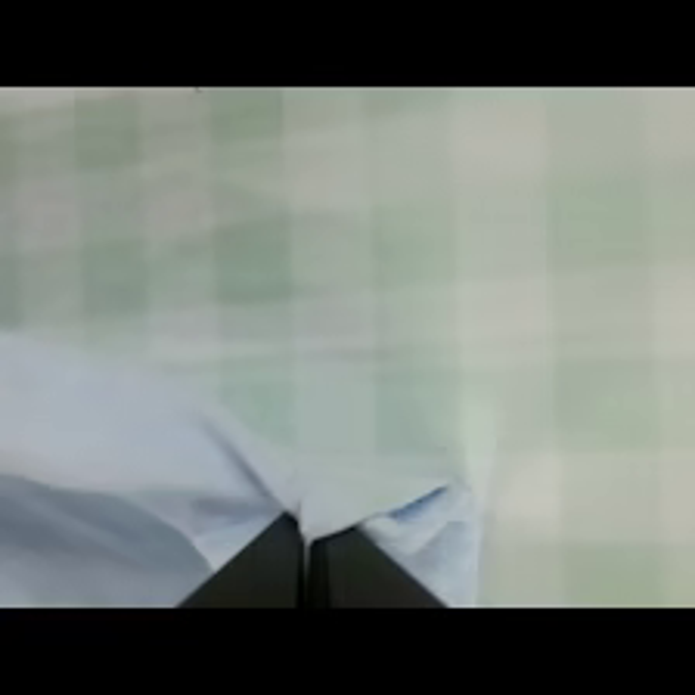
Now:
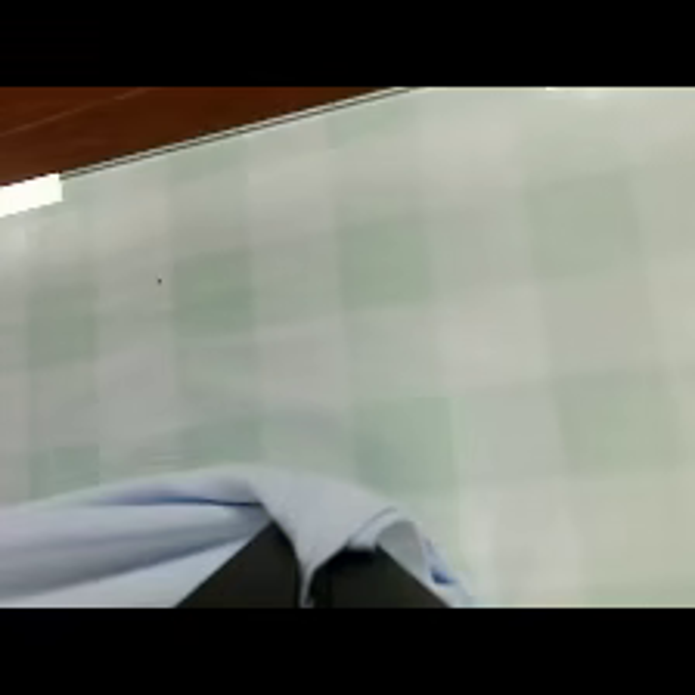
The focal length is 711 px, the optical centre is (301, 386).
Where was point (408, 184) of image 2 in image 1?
out of view
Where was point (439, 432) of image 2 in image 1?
[440, 234]
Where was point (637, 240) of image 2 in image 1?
out of view
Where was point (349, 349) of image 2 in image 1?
[365, 158]
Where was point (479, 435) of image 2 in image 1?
[475, 236]
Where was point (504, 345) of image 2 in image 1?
[503, 155]
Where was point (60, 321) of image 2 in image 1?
[102, 131]
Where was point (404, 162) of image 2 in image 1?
out of view
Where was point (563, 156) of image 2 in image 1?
out of view
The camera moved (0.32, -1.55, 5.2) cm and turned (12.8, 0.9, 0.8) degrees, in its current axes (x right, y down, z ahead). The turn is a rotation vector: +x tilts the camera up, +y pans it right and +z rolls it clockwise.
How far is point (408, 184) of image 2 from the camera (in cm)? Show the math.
Match in image 1: out of view, so can't triangulate
Depth: about 30.4 cm
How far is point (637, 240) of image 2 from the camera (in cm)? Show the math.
Match in image 1: out of view, so can't triangulate
Depth: about 27.3 cm
